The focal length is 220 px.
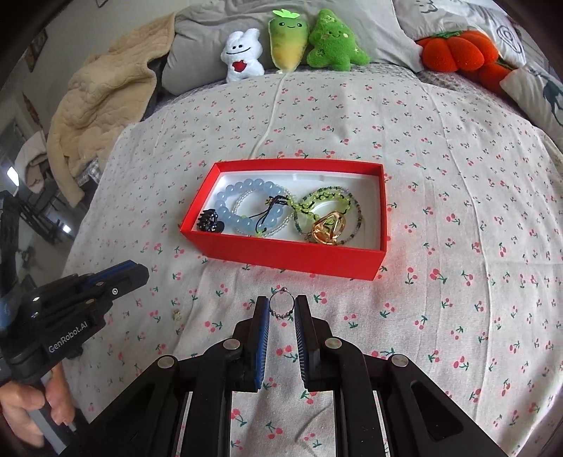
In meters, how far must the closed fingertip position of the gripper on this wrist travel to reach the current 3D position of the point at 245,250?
0.073

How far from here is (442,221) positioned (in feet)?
0.606

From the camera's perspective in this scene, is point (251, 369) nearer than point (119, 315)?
Yes

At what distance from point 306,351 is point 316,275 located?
119 mm

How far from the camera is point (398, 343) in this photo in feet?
0.470

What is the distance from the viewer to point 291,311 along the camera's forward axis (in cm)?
18.0

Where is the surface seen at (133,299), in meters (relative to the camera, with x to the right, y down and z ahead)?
(-0.183, 0.065, 0.216)

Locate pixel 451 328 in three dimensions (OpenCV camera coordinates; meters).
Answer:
(0.145, 0.069, 0.134)

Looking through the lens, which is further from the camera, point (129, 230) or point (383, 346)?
point (129, 230)

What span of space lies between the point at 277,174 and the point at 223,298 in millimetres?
134

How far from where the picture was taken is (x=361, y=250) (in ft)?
0.456

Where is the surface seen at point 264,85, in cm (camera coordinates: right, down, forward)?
(-3.6, -32.4, 34.6)

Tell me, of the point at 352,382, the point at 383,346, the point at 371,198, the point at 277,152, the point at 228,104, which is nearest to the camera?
the point at 352,382

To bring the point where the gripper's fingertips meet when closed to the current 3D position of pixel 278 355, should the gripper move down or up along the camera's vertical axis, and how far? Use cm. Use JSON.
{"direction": "down", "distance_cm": 5.3}

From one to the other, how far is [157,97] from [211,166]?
68.2 centimetres

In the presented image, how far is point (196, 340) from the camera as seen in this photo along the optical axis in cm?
18.3

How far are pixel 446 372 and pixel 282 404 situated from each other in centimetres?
13.8

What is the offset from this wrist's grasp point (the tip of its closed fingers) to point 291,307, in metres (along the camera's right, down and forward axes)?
(0.006, 0.015, 0.053)

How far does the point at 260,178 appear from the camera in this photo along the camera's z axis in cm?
21.7

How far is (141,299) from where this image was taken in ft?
0.701

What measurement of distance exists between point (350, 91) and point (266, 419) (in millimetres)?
453

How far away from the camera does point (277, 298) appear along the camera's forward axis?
0.619 feet

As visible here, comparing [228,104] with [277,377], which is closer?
[277,377]

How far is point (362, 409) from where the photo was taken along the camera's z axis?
4.5 centimetres

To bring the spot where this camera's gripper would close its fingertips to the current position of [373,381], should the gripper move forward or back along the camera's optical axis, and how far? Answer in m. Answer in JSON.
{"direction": "back", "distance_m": 0.067}

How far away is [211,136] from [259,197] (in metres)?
0.238

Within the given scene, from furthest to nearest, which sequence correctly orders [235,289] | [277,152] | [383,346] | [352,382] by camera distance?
[277,152]
[235,289]
[383,346]
[352,382]
